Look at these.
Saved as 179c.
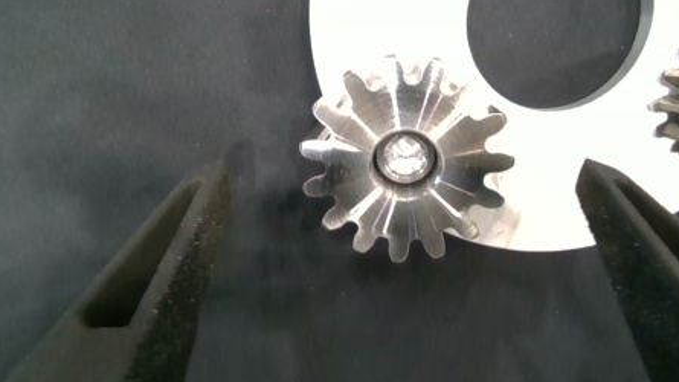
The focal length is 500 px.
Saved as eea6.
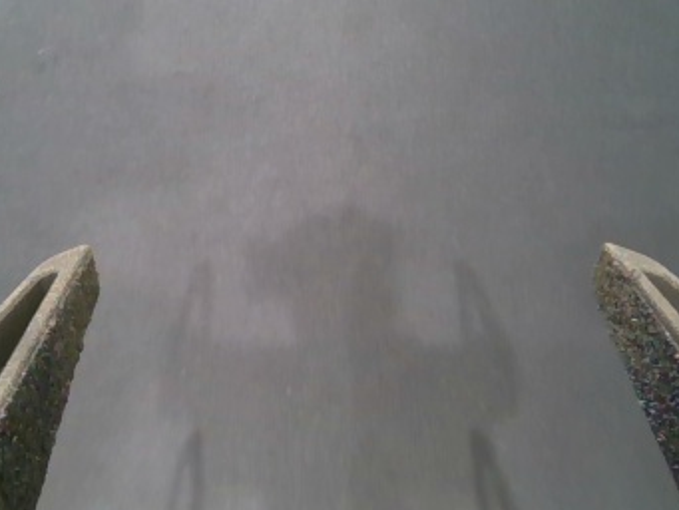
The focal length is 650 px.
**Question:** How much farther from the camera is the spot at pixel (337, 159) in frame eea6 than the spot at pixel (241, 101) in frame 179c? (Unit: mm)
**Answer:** 128mm

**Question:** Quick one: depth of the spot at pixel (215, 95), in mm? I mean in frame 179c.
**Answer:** around 153mm

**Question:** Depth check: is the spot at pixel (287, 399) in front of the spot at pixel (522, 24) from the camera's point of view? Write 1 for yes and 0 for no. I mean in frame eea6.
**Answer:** 1

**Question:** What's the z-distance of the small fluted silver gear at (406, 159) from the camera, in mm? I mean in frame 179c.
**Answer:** around 111mm

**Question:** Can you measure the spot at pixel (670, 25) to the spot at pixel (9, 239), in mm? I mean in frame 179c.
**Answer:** around 216mm

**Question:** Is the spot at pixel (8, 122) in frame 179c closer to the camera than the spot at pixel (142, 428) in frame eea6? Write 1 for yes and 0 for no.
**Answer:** 1

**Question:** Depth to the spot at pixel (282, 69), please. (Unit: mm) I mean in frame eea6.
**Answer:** around 300mm

